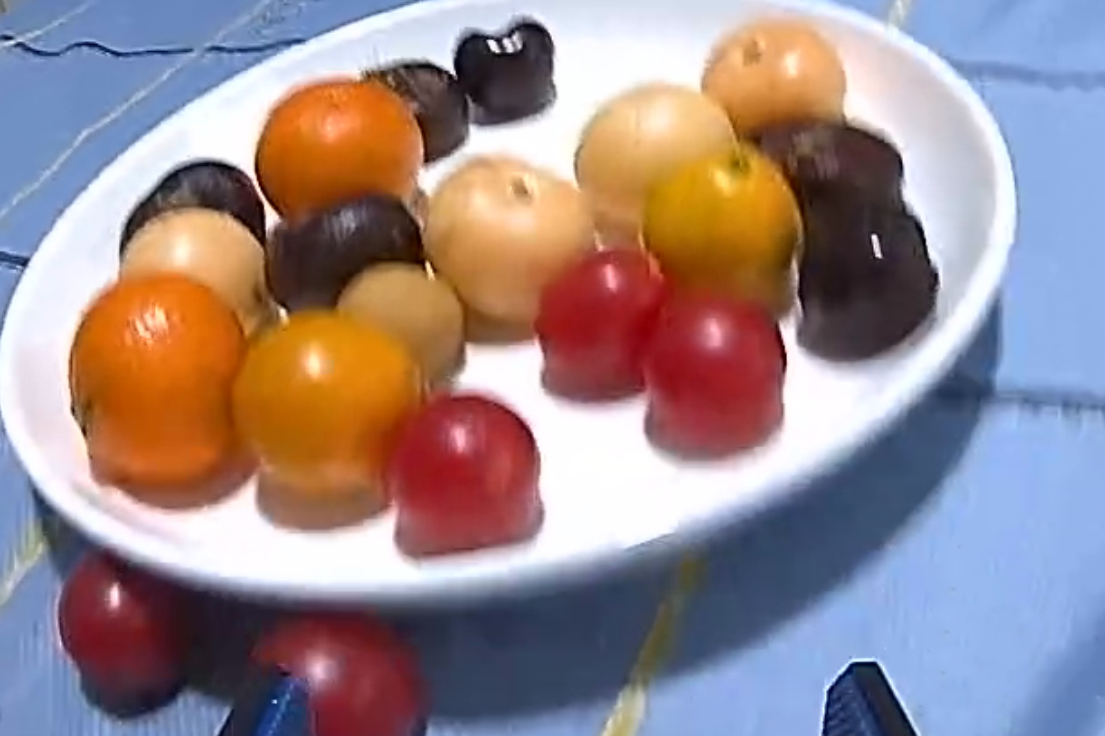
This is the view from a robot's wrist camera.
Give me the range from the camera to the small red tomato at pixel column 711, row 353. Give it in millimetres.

217 millimetres

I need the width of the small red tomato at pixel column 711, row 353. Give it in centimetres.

2.8 centimetres

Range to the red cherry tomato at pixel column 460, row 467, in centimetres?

20.3 centimetres

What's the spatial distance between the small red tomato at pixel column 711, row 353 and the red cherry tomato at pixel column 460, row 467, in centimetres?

5.4 centimetres

